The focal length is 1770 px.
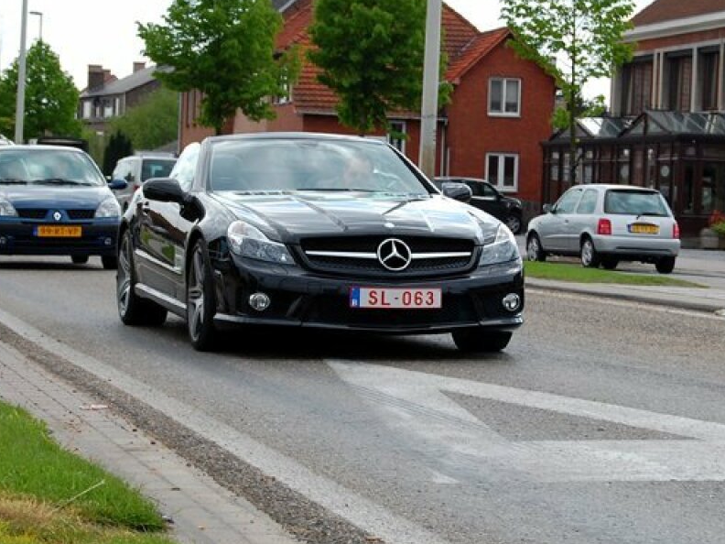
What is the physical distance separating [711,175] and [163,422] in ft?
153

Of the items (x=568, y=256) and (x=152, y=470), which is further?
(x=568, y=256)

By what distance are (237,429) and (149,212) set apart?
5587 mm

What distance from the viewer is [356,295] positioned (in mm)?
11355

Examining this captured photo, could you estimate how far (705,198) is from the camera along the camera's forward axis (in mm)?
53634

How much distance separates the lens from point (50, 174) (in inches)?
992

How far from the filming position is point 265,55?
6313 centimetres

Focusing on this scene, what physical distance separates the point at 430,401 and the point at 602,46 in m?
45.3

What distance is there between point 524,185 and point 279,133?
193 ft

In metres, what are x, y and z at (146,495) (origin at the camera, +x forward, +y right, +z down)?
(6.41, -0.78, 0.81)

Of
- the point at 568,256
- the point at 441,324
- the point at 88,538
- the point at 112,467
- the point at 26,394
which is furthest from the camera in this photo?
the point at 568,256

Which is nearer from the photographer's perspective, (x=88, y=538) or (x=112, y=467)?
(x=88, y=538)

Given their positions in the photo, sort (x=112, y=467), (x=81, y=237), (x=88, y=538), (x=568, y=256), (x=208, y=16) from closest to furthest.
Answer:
(x=88, y=538)
(x=112, y=467)
(x=81, y=237)
(x=568, y=256)
(x=208, y=16)

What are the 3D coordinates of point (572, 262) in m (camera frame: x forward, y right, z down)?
(36.31, 4.33, -0.20)

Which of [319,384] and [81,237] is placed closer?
[319,384]

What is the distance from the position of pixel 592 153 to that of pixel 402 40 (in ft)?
27.3

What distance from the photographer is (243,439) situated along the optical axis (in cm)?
827

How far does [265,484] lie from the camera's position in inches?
276

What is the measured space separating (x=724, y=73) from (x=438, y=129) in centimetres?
1557

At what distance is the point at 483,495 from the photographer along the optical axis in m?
6.79

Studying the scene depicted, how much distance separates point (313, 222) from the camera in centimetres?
1163

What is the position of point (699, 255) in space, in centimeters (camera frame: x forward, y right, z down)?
(4593, 882, -44)

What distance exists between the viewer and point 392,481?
23.5ft
